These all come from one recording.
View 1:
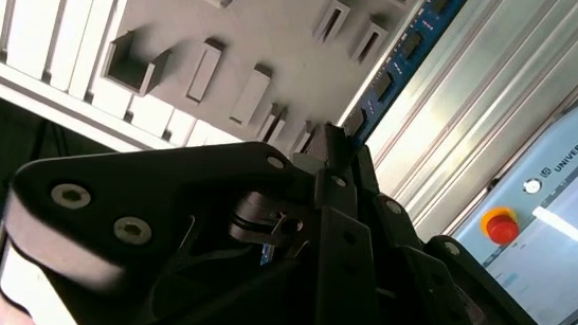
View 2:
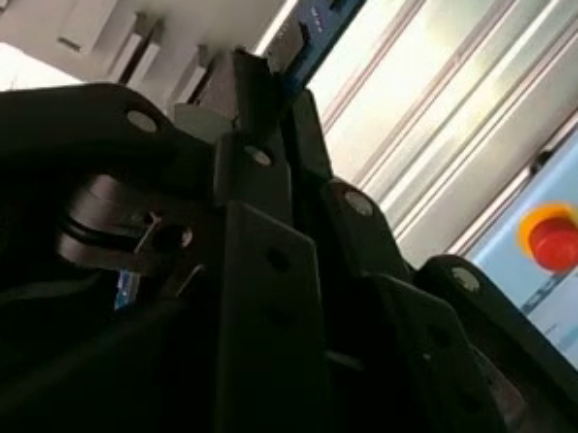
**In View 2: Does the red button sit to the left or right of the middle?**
right

